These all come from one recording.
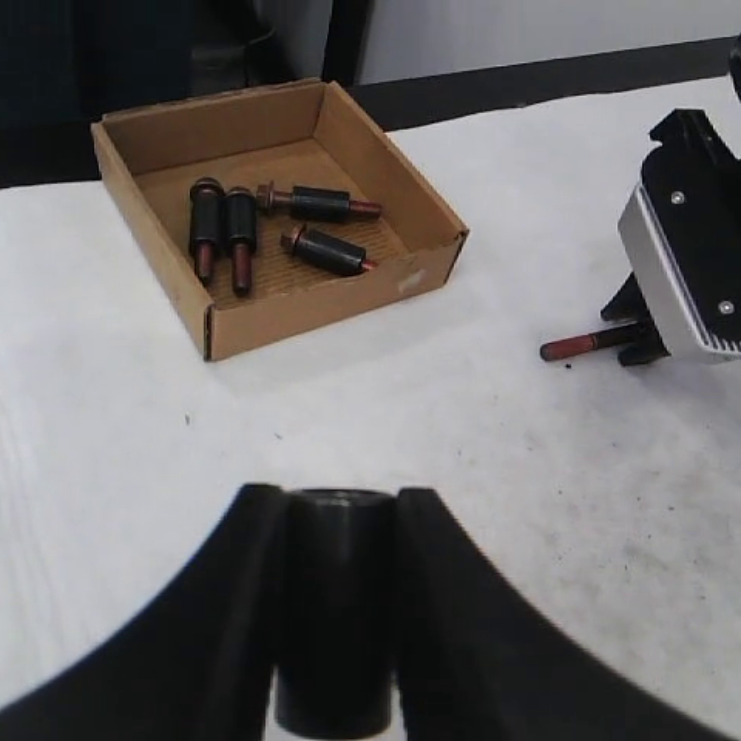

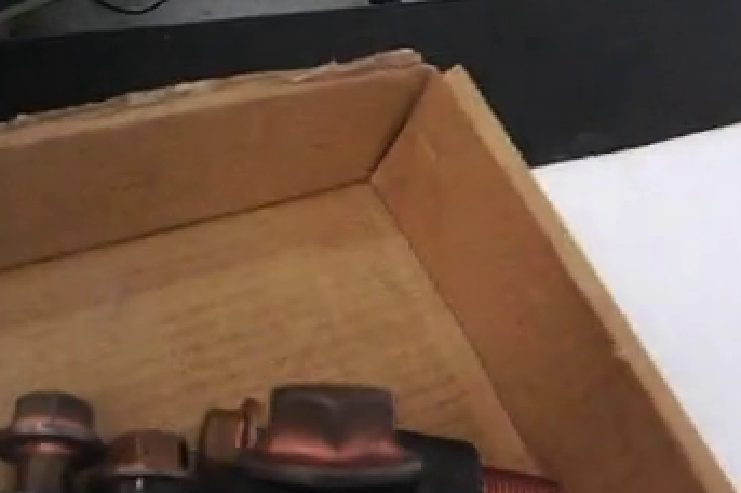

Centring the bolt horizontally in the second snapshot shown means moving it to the right.
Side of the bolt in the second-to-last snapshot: right.
